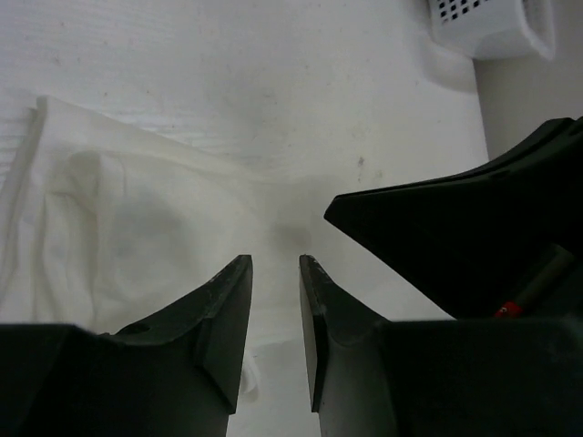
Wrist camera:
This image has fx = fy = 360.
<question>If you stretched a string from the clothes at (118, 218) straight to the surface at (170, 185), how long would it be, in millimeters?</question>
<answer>about 34 millimeters</answer>
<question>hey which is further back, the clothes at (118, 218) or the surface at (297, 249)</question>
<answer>the surface at (297, 249)</answer>
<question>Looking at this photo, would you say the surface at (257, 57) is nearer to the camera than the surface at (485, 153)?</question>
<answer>yes</answer>
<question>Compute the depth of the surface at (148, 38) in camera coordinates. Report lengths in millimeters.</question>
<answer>about 197 millimeters</answer>
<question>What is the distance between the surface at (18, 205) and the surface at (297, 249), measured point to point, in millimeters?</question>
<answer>about 170 millimeters</answer>
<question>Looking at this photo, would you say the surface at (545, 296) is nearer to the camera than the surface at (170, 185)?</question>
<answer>yes</answer>
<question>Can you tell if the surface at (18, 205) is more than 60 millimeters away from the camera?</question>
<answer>yes</answer>
